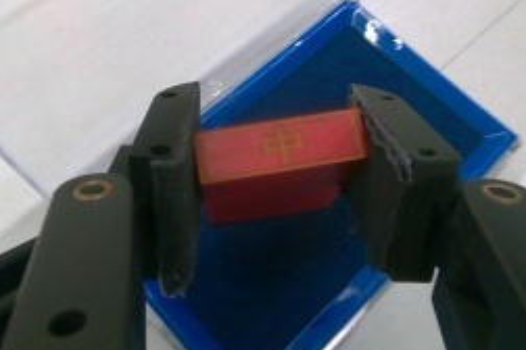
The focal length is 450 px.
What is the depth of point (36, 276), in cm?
5.5
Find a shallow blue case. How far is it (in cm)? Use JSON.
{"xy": [270, 305], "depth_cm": 13.9}
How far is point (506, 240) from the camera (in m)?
0.061
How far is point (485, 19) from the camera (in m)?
0.199
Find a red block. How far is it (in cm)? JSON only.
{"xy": [276, 165], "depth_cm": 7.8}
